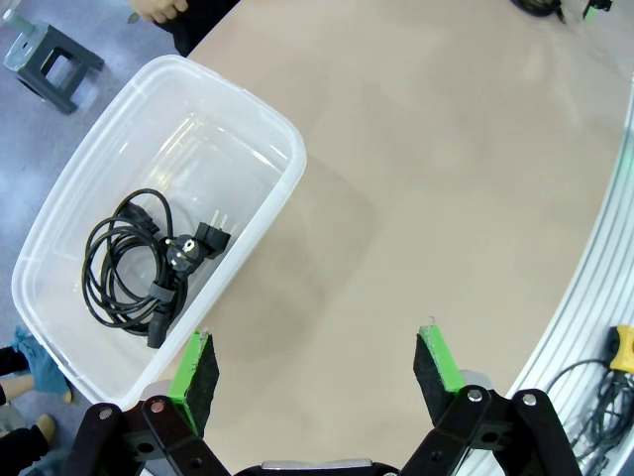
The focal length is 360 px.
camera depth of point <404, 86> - 41.7cm
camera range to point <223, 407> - 39.1cm
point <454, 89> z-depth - 41.4cm
